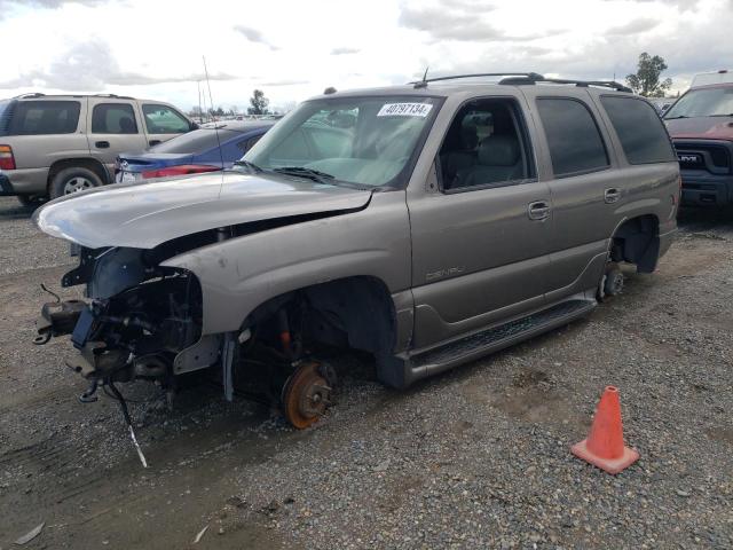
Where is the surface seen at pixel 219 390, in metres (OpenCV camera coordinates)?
(-0.92, 0.72, 3.75)

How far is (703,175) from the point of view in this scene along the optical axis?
8328 mm

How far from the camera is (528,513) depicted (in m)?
2.70

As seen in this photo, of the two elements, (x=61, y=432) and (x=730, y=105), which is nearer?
(x=61, y=432)

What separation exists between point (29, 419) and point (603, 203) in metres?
4.19

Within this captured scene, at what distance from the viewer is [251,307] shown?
2799mm

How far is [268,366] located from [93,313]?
0.98 metres

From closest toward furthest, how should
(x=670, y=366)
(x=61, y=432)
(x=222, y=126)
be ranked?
(x=61, y=432)
(x=670, y=366)
(x=222, y=126)

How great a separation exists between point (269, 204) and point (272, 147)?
4.66 feet

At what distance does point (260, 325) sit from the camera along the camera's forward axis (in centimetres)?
340

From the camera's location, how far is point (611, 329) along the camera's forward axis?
4875mm

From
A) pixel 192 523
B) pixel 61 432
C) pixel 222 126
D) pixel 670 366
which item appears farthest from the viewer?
pixel 222 126

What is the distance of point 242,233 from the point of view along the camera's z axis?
9.45 feet

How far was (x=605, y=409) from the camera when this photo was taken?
3.03 m

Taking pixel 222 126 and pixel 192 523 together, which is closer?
pixel 192 523

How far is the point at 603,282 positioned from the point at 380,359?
2698mm

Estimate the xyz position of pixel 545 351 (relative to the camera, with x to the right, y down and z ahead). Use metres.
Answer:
(1.33, 0.56, 4.45)

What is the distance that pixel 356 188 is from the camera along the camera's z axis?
3.45 meters

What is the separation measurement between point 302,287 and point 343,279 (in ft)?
1.23

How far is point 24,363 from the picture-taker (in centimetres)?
434

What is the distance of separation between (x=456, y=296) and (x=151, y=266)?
1764 millimetres

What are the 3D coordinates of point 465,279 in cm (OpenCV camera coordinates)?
(61, 2, 372)

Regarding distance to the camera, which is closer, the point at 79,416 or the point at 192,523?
the point at 192,523
